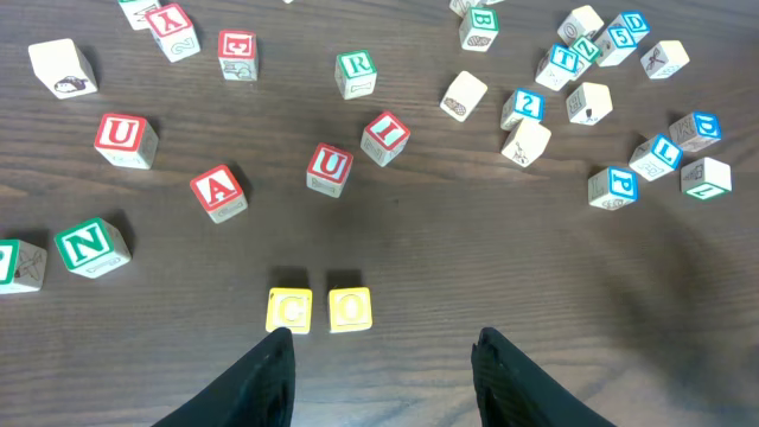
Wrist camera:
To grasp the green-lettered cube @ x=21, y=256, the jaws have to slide left.
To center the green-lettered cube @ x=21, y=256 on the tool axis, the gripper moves 238 millimetres to the left and 65 millimetres down.
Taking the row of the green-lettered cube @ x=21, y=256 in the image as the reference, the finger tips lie below it.
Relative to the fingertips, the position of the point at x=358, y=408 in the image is lower.
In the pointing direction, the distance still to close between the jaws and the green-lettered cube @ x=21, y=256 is 143 millimetres.
